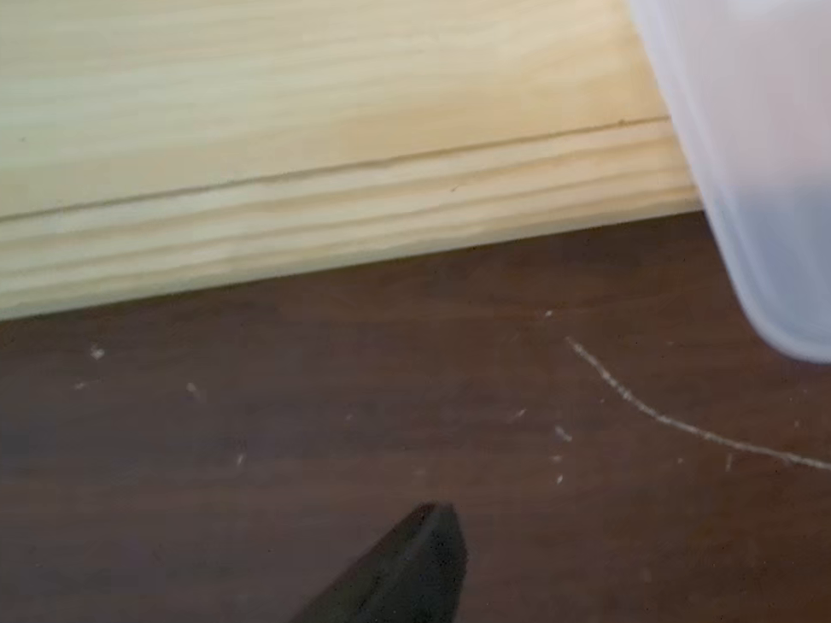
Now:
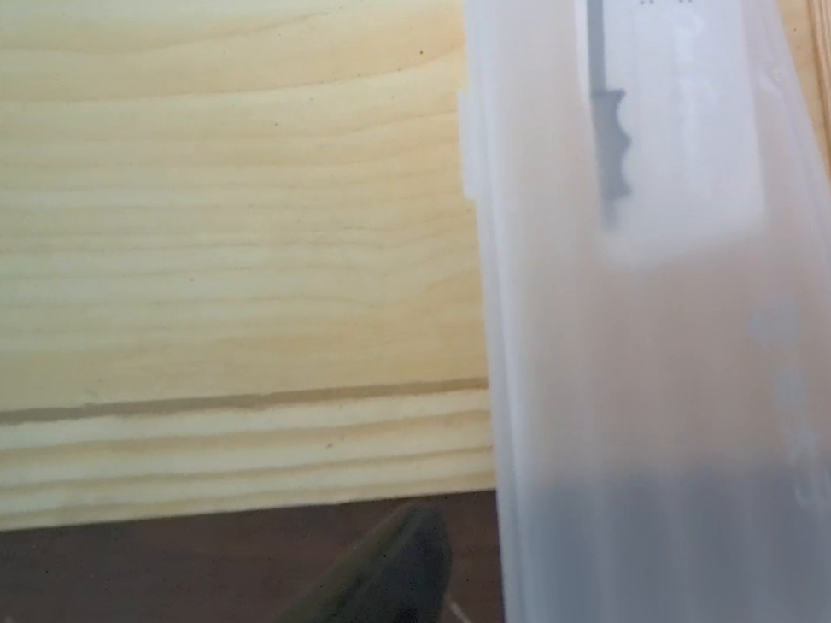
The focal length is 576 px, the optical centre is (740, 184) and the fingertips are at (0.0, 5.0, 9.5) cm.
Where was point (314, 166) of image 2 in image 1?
out of view
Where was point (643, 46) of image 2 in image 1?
out of view
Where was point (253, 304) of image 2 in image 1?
[363, 87]
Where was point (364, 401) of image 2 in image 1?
[478, 152]
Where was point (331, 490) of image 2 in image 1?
[462, 226]
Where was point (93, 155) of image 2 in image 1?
out of view
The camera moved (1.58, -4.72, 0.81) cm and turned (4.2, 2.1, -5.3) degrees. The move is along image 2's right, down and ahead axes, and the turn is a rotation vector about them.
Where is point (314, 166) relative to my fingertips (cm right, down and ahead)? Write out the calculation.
Match in image 1: out of view, so can't triangulate
Depth by eye ~ 14.7 cm
Right of the camera = (x - centre x) * depth / focal length = (314 - 740) * 14.7 / 576 = -10.9 cm
Down from the camera = (y - centre y) * depth / focal length = (166 - 184) * 14.7 / 576 = -0.5 cm
Offset = (right, down, depth) - fingertips = (-10.9, -0.5, 14.7) - (0.0, 5.0, 9.5) = (-10.9, -5.5, 5.2) cm
If I closed now, would that point be between the fingertips? no
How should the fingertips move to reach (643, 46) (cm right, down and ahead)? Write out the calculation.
Match in image 1: out of view, so can't triangulate
Depth by eye ~ 12.9 cm
Right of the camera ~ -2.2 cm
Down from the camera ~ -2.9 cm
Offset = (right, down, depth) - fingertips = (-2.2, -2.9, 12.9) - (0.0, 5.0, 9.5) = (-2.2, -7.9, 3.4) cm
If I closed now, would that point be between the fingertips? no
